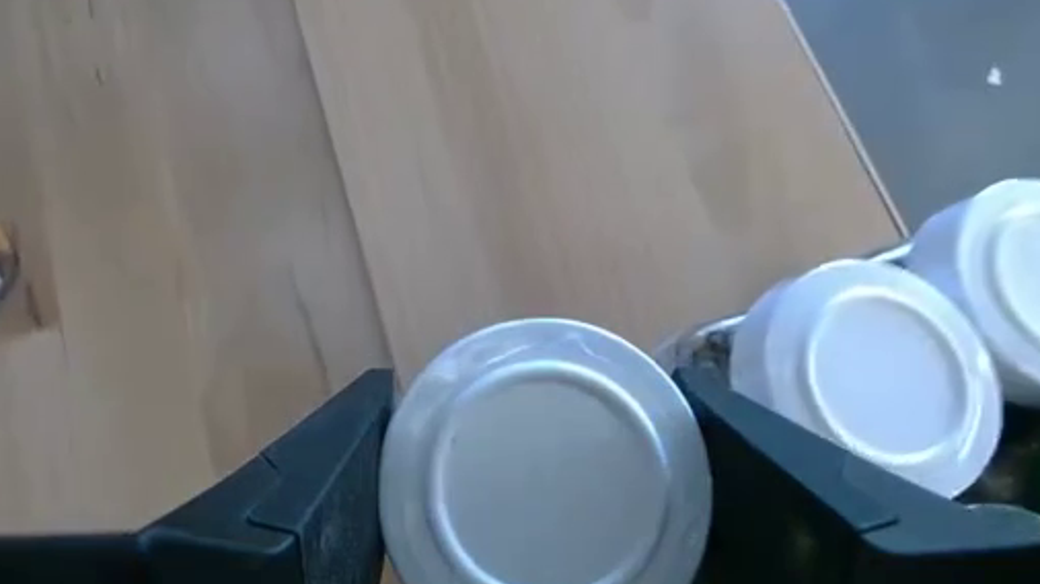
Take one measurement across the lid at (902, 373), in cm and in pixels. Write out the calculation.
Physical size: about 4.4 cm
Edges: (773, 305), (1000, 425)
Apparent size = sqrt((1000 - 773)^2 + (425 - 305)^2) = 257 px
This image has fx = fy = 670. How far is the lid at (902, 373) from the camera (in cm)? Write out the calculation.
Depth = focal length * physical size / apparent size = 670 * 4.4 / 257 = 11.5 cm
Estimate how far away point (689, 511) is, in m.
0.085
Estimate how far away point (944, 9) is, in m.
1.442
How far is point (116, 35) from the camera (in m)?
0.294
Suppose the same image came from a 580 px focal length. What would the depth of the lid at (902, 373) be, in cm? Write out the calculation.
Depth = focal length * physical size / apparent size = 580 * 4.4 / 257 = 9.9 cm
